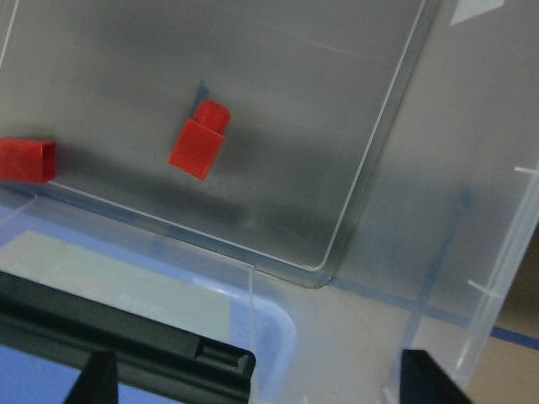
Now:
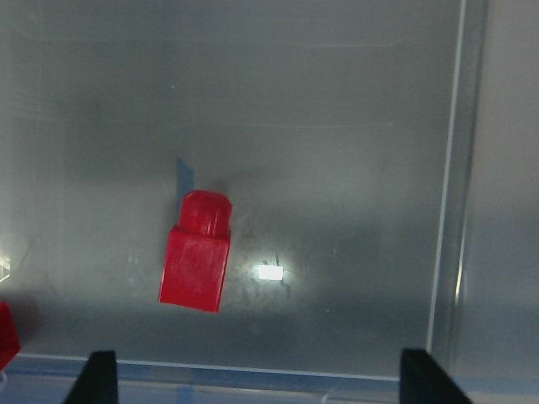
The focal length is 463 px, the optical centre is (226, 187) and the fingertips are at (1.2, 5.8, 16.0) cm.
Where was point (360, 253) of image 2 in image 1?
[302, 176]
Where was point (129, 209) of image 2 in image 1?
[159, 103]
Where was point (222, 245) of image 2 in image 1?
[220, 139]
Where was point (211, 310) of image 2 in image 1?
[200, 178]
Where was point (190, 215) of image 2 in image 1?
[204, 113]
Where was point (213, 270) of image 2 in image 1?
[209, 153]
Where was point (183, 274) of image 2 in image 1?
[189, 149]
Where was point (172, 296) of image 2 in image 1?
[177, 161]
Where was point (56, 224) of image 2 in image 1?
[105, 96]
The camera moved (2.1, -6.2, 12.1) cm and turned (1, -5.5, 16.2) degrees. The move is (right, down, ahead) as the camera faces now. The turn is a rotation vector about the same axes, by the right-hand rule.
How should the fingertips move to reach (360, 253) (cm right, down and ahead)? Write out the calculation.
Match in image 1: (302, 176)
Lens distortion: small
With the camera's turn undone = (302, 176) rotated by (-1, 5.5, -16.2) degrees = (343, 156)
Shift in y = 156 - 253 = -97 px
Pixels from centre = 156 - 187 = -31 px
Depth = (focal length · move down - pixels from centre · move ahead) / shift = (463 · (-6.2) - (-31) · 12.1) / (-97) = (-2870.6 - (-375.1)) / (-97) = -2495.5 / (-97) = 25.7 cm
Right of the camera = (x - centre x) · depth / focal length = (360 - 226) · 25.7 / 463 = 7.4 cm
Down from the camera = (y - centre y) · depth / focal length = (253 - 187) · 25.7 / 463 = 3.7 cm
Offset = (right, down, depth) - fingertips = (7.4, 3.7, 25.7) - (1.2, 5.8, 16.0) = (6.2, -2.1, 9.7) cm
Between the fingers? no
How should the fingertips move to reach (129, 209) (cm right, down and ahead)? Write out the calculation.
Match in image 1: (159, 103)
Lens distortion: small
With the camera's turn undone = (159, 103) rotated by (-1, 5.5, -16.2) degrees = (184, 128)
Shift in y = 128 - 209 = -81 px
Pixels from centre = 128 - 187 = -59 px
Depth = (focal length · move down - pixels from centre · move ahead) / shift = (463 · (-6.2) - (-59) · 12.1) / (-81) = (-2870.6 - (-713.9)) / (-81) = -2156.7 / (-81) = 26.6 cm
Right of the camera = (x - centre x) · depth / focal length = (129 - 226) · 26.6 / 463 = -5.6 cm
Down from the camera = (y - centre y) · depth / focal length = (209 - 187) · 26.6 / 463 = 1.3 cm
Offset = (right, down, depth) - fingertips = (-5.6, 1.3, 26.6) - (1.2, 5.8, 16.0) = (-6.8, -4.5, 10.6) cm
Between the fingers? no
